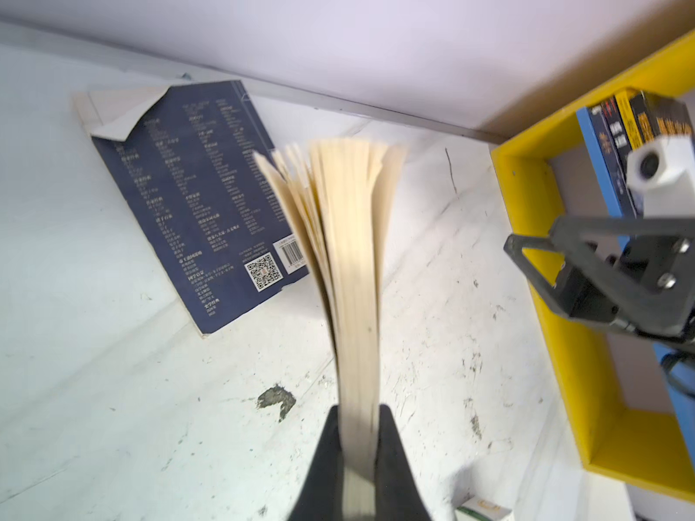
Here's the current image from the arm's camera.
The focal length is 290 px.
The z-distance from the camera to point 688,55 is 12.8 in.
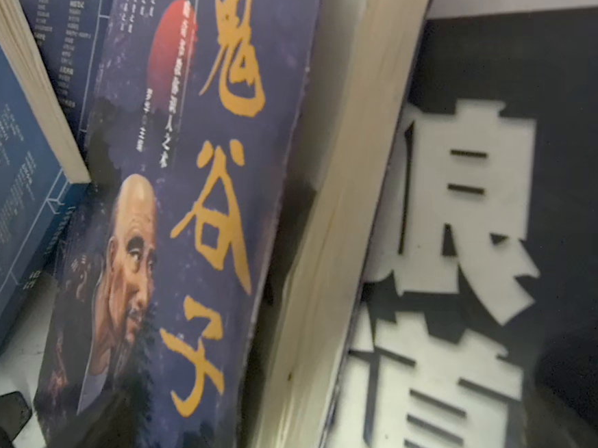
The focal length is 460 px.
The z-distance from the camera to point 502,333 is 4.0 in.
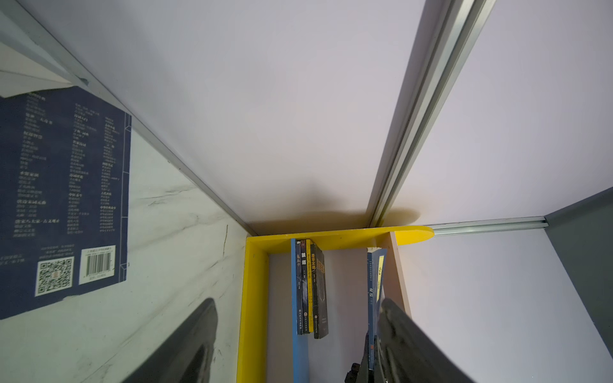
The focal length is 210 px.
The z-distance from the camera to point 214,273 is 17.4 in.
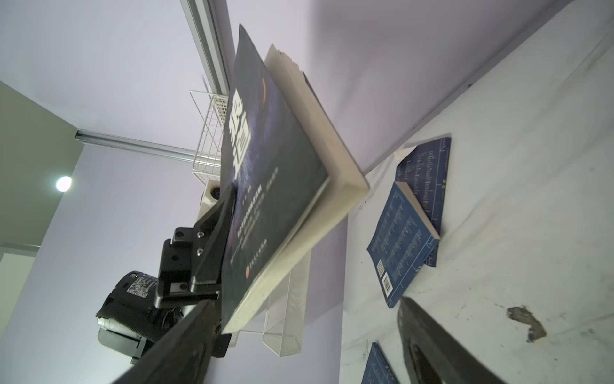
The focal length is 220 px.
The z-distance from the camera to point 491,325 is 9.1 in.
